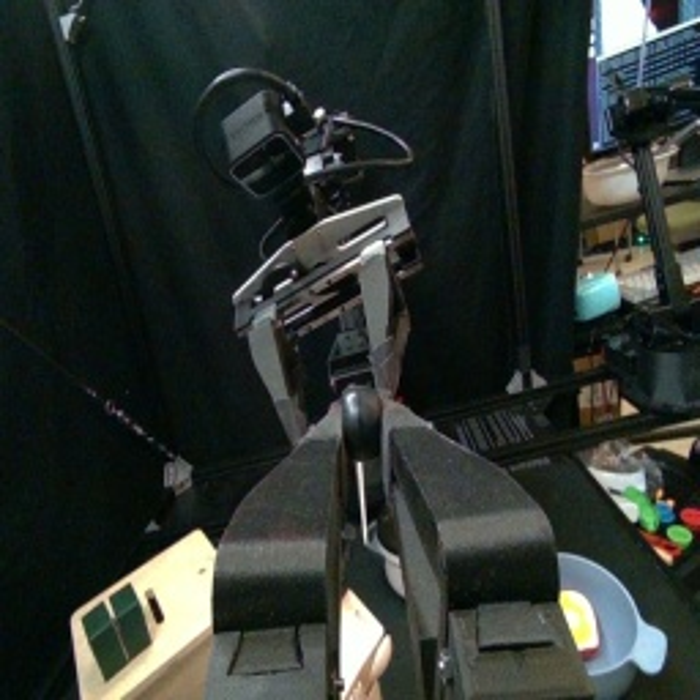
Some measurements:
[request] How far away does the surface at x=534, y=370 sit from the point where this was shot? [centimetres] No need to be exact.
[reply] 86 centimeters
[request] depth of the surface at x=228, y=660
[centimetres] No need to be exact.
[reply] 7 centimeters
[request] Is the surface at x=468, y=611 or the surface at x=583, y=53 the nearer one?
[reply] The surface at x=468, y=611
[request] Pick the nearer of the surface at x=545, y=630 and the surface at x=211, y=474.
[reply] The surface at x=545, y=630
